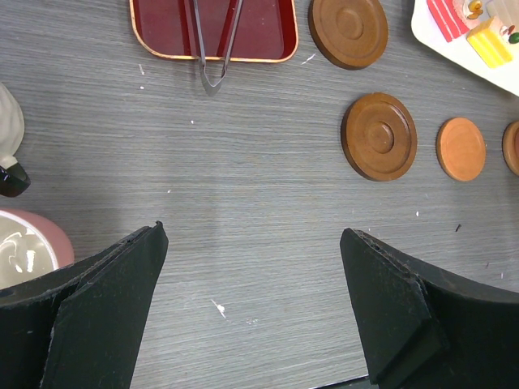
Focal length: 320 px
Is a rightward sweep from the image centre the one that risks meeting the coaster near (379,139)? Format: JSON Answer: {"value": "yes"}
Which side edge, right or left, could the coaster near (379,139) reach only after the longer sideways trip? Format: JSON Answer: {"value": "left"}
